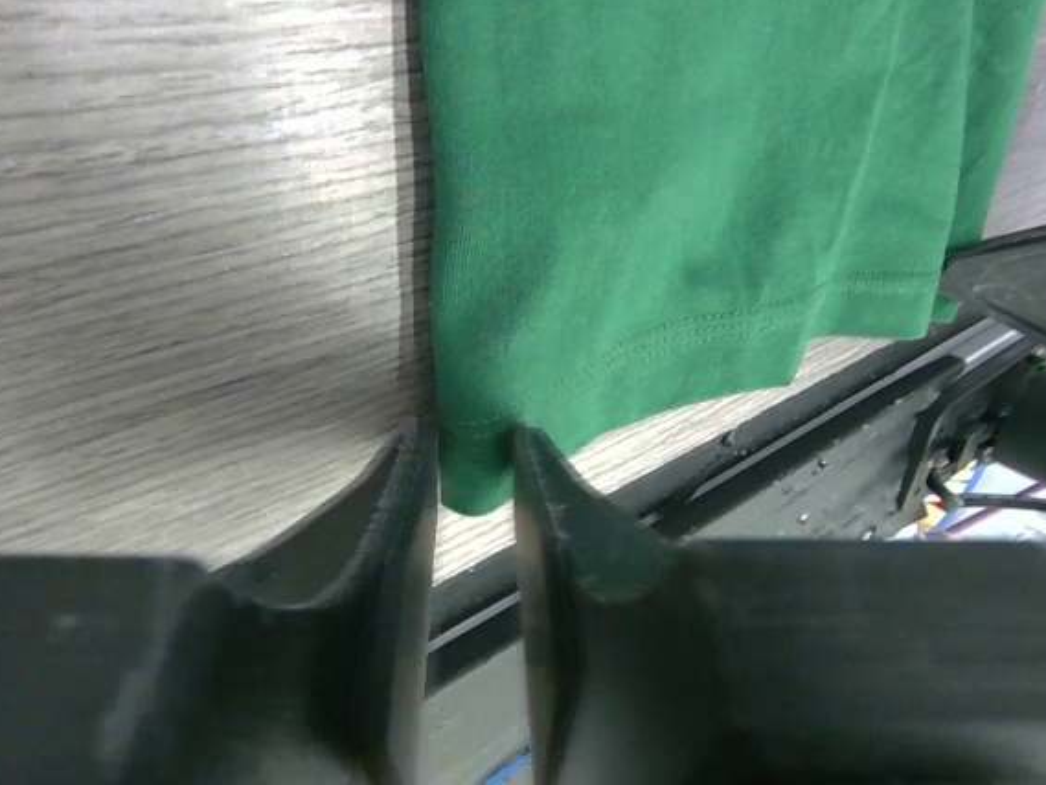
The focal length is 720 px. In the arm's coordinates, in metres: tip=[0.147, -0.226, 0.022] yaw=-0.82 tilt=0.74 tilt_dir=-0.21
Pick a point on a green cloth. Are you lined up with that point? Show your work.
Green cloth: pixel (721, 122)
Where the gripper would land if it went straight down: (472, 436)
Gap right in the image ≈ 0.067 m
Gap up in the image ≈ 0.057 m
Image right, in the arm's axes = (cos(yaw), sin(yaw)) = (cos(-0.82), sin(-0.82)) = (0.682, -0.731)
Image up, in the arm's axes = (-sin(yaw), cos(yaw)) = (0.731, 0.682)
Move = gap right × image right + gap up × image up = 0.067 × (0.682, -0.731) + 0.057 × (0.731, 0.682) = (0.087, -0.010) m
Target = tip + move = (0.147, -0.226) + (0.087, -0.010) = (0.234, -0.236) m
Length of the move = √(0.087² + (-0.010)²) = 0.088 m
Lined up (within 0.02 m)? 0.088 ≥ 0.02, so no
